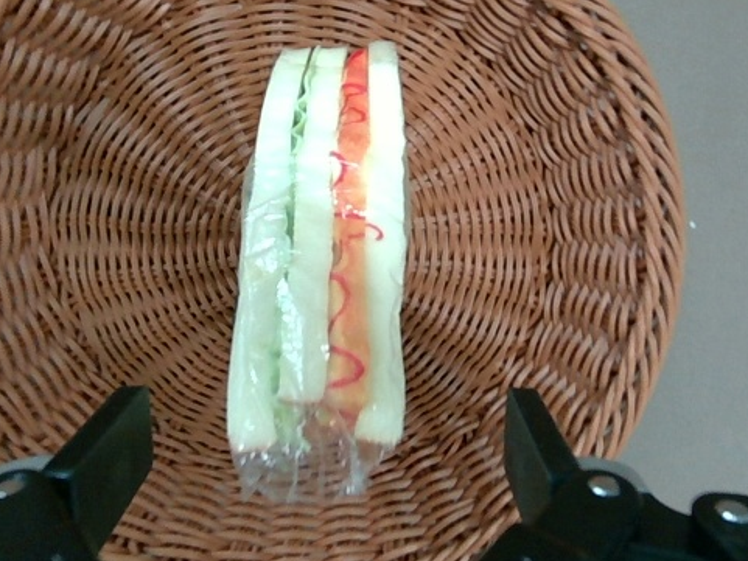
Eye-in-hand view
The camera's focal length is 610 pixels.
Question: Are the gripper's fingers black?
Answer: Yes, the gripper's fingers are black.

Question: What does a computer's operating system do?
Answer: It manages the computer's hardware and lets other programs run on it.

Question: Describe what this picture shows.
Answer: A sandwich in clear plastic wrap lies in a round brown wicker basket, with two black gripper jaws reaching in from the bottom corners.

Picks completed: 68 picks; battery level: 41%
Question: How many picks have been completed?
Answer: 68 picks

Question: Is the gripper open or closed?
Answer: The gripper is open, with its two jaws spread wide apart.

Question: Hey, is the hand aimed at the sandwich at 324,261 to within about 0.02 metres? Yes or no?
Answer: no

